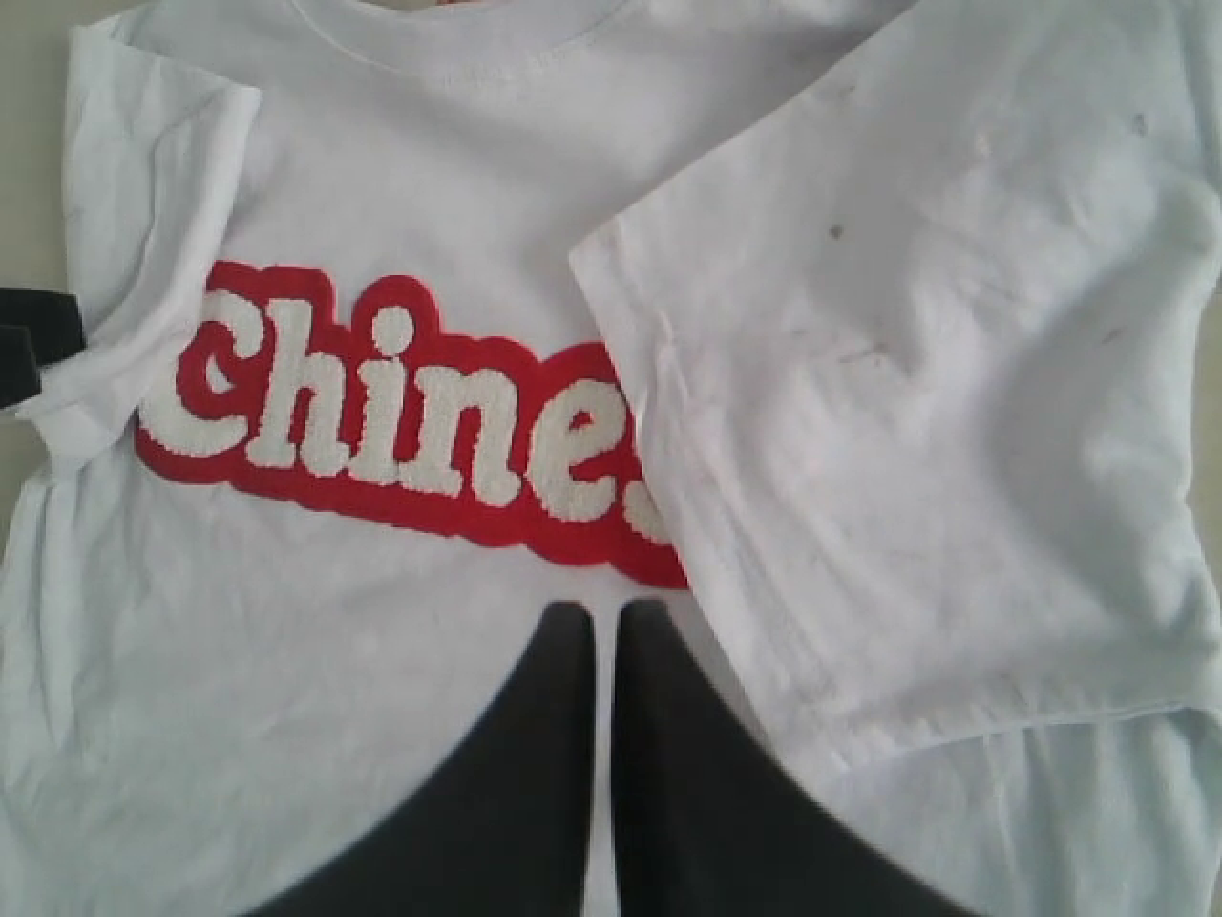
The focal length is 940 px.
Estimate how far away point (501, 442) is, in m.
0.312
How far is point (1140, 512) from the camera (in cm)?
21.4
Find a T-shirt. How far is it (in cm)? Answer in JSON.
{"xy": [346, 438], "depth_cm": 34.4}
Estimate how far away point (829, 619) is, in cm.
24.5
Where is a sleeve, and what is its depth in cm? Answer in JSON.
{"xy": [898, 323], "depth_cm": 24.0}
